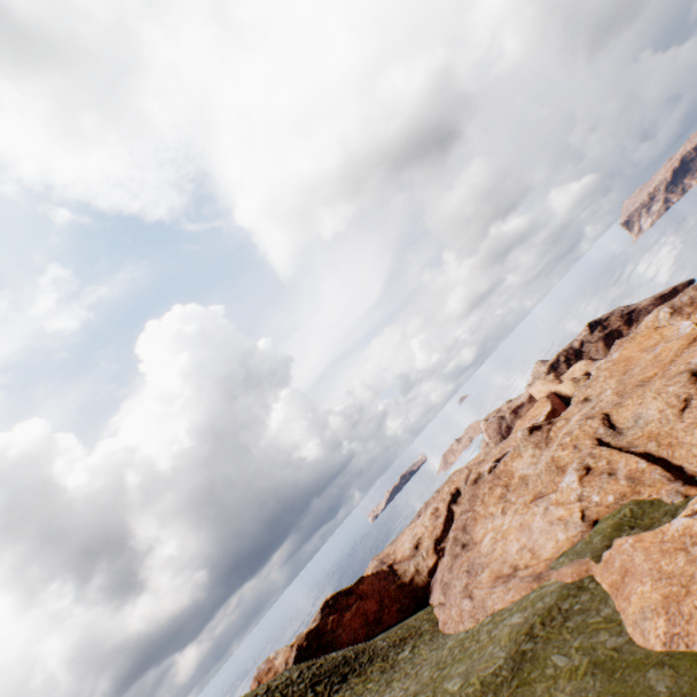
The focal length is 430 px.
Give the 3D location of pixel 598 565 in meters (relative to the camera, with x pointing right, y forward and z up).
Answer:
(14.13, 23.31, -12.23)

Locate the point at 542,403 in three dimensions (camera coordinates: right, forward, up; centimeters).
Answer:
(3575, 7695, -1023)

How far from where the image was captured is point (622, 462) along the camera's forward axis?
31993 mm

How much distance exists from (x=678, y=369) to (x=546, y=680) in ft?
88.4

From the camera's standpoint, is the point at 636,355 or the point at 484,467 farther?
the point at 484,467

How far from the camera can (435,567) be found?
5939 centimetres

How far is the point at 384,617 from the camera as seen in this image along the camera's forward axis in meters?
51.9

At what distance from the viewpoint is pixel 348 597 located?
5347 centimetres

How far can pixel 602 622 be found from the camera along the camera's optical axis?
1858 centimetres

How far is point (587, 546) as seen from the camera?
26.9 metres

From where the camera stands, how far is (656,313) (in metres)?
63.2

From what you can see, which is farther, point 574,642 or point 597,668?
point 574,642

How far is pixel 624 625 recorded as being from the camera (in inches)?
687

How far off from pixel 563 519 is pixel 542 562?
406cm

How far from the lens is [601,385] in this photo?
1931 inches

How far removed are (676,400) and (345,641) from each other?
137 ft

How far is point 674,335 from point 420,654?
39.3m

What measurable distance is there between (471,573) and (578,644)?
819 inches

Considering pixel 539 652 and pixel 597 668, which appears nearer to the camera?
pixel 597 668

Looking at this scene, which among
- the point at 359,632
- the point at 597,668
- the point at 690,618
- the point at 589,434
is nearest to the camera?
the point at 690,618

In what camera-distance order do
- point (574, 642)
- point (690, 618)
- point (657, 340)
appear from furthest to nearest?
point (657, 340) > point (574, 642) > point (690, 618)

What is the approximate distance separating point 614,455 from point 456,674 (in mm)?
20633

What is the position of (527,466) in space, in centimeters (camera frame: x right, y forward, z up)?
(2279, 5294, -1498)
